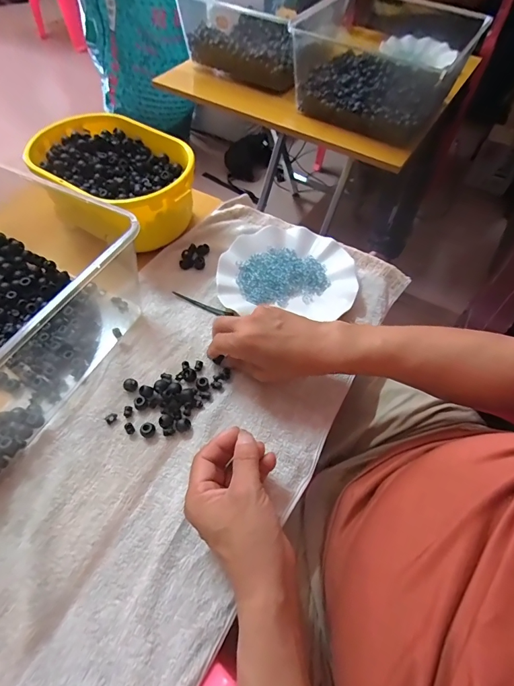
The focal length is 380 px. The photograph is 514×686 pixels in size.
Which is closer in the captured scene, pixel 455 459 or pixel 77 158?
pixel 455 459

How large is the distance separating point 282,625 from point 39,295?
1.481 feet

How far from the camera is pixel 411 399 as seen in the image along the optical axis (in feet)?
1.552

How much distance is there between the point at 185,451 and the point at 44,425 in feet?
0.504

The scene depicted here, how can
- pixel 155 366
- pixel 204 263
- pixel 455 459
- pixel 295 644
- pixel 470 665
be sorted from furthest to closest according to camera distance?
pixel 204 263
pixel 155 366
pixel 455 459
pixel 295 644
pixel 470 665

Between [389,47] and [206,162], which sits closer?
[389,47]

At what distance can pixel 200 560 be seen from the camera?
1.128ft

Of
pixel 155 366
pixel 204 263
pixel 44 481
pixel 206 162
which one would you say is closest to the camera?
pixel 44 481

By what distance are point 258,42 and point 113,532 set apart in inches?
43.68

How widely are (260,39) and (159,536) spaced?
1.111 m

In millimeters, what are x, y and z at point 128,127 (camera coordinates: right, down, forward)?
(-191, -319, 563)

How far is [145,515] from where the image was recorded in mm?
364

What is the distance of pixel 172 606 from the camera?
323mm

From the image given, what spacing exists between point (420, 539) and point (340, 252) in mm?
377

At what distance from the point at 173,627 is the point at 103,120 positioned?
640 mm

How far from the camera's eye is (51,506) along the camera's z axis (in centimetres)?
36.2

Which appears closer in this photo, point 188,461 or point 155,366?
point 188,461

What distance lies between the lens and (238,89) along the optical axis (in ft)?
2.853

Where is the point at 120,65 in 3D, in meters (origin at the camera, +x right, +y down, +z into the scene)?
(-0.447, -0.908, 1.248)

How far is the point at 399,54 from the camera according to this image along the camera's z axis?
929 mm

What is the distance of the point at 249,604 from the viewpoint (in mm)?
270

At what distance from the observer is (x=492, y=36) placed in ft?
3.743

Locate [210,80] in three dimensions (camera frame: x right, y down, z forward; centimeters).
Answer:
(-10.6, -60.5, 87.8)
